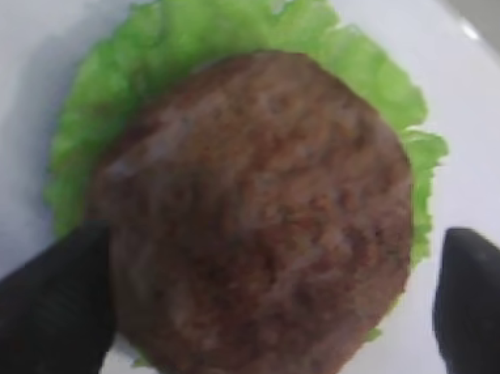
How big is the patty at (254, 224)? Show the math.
Real span ≈ 8.8 cm
Opposite edges: (135, 344), (371, 109)
Span in the image = √((371 - 135)² + (344 - 109)²) = 333 px
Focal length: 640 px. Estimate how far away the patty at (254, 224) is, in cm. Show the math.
Distance from the camera = focal length · real span / span in the image = 640 · 8.8 / 333 = 16.9 cm
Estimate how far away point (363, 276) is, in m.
0.171
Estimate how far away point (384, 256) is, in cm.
17.5
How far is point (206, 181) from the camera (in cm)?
15.8
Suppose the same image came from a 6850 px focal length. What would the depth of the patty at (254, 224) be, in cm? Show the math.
Distance from the camera = focal length · real span / span in the image = 6850 · 8.8 / 333 = 181.0 cm
